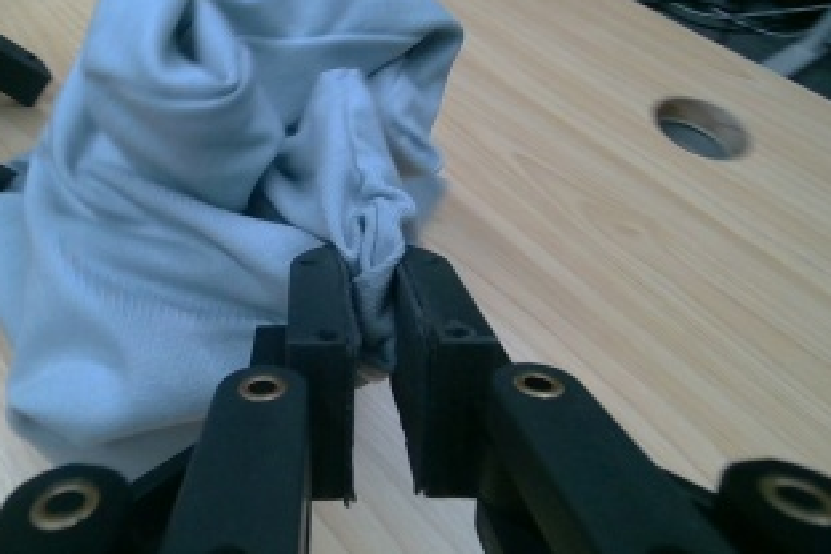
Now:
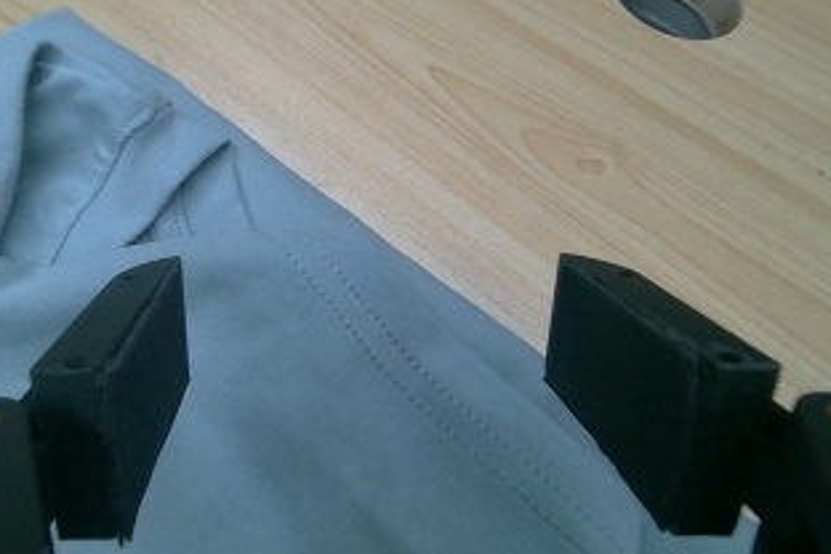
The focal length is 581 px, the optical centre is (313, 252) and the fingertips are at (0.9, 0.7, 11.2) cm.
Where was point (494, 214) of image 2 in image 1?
[555, 253]
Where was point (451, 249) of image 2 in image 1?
[523, 270]
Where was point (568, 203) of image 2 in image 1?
[610, 253]
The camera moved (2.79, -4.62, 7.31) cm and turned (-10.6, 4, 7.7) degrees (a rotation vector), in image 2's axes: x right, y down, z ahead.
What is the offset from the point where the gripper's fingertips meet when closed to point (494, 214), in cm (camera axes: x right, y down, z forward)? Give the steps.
Same point in image 1: (555, 253)
Lens distortion: small
Corrected for the turn = (555, 253) rotated by (10.6, -4, -7.7) degrees = (504, 116)
Disparity in y = 116 - 214 = -98 px
Pixels from centre = 116 - 252 = -136 px
Depth = (focal length * move down - pixels from centre * move ahead) / disparity = (581 * (-4.62) - (-136) * 7.31) / (-98) = (-2684.22 - (-994.16)) / (-98) = -1690.06 / (-98) = 17.2 cm
Right of the camera = (x - centre x) * depth / focal length = (494 - 313) * 17.2 / 581 = 5.4 cm
Down from the camera = (y - centre y) * depth / focal length = (214 - 252) * 17.2 / 581 = -1.1 cm
Offset = (right, down, depth) - fingertips = (5.4, -1.1, 17.2) - (0.9, 0.7, 11.2) = (4.5, -1.8, 6.0) cm
Between the fingers? no
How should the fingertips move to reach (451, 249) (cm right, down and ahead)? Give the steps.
Same point in image 1: (523, 270)
Lens distortion: small
Corrected for the turn = (523, 270) rotated by (10.6, -4, -7.7) degrees = (474, 137)
Disparity in y = 137 - 249 = -112 px
Pixels from centre = 137 - 252 = -115 px
Depth = (focal length * move down - pixels from centre * move ahead) / disparity = (581 * (-4.62) - (-115) * 7.31) / (-112) = (-2684.22 - (-840.65)) / (-112) = -1843.57 / (-112) = 16.5 cm
Right of the camera = (x - centre x) * depth / focal length = (451 - 313) * 16.5 / 581 = 3.9 cm
Down from the camera = (y - centre y) * depth / focal length = (249 - 252) * 16.5 / 581 = -0.1 cm
Offset = (right, down, depth) - fingertips = (3.9, -0.1, 16.5) - (0.9, 0.7, 11.2) = (3.0, -0.8, 5.3) cm
Between the fingers? no
